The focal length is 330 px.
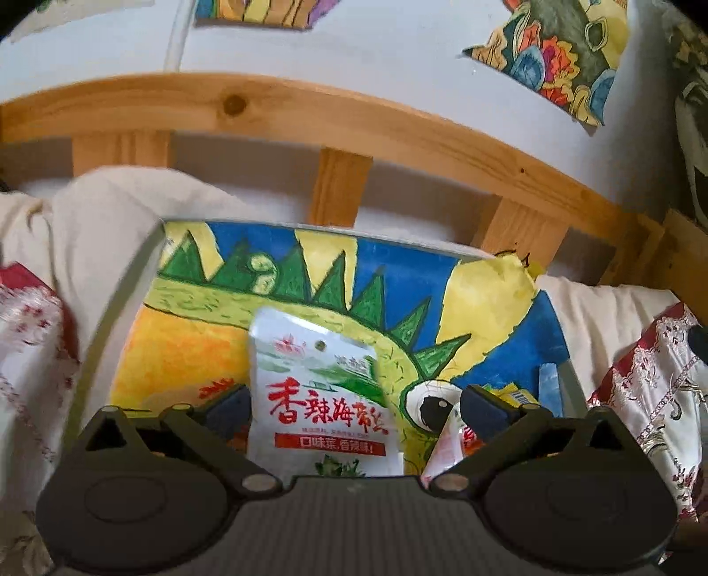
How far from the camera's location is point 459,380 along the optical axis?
9.46 inches

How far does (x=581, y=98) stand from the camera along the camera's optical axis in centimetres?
29.4

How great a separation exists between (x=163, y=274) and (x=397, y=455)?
0.743 ft

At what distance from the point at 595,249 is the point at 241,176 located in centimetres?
46.9

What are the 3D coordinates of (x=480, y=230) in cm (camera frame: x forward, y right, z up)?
(33.7, 13.6, 8.5)

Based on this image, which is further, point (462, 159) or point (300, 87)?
point (462, 159)

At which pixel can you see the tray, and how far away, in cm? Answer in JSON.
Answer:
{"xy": [146, 270], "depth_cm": 22.5}

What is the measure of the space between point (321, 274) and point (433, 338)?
0.348 ft

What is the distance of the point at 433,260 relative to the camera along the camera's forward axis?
0.294 meters

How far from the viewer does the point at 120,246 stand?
0.208 m

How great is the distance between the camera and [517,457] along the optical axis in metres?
0.069

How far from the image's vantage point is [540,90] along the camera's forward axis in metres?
0.290

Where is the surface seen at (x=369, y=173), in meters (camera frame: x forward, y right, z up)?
(0.290, 0.012, 0.126)

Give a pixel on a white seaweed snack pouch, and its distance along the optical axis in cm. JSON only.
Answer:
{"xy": [320, 398], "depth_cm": 18.7}

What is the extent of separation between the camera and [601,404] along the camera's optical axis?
0.244m

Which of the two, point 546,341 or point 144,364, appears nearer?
point 144,364

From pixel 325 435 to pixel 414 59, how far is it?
352 mm

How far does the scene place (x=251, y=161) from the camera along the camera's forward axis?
26.7cm

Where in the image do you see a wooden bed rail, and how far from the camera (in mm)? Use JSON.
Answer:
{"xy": [336, 132], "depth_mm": 251}

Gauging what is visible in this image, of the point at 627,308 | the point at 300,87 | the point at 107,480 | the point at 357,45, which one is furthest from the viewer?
the point at 627,308
